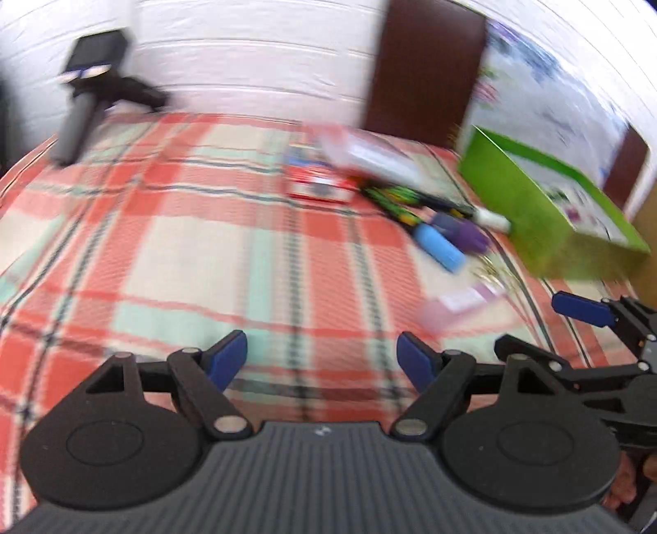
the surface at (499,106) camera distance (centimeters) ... 39.4
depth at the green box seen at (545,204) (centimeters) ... 22.7
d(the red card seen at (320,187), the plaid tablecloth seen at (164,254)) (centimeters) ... 13.8
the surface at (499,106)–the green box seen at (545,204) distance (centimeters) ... 27.9
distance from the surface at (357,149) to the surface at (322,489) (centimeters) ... 24.5
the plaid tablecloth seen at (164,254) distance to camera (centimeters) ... 18.4
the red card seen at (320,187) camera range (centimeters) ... 25.5
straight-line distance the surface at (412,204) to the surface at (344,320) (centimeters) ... 14.9
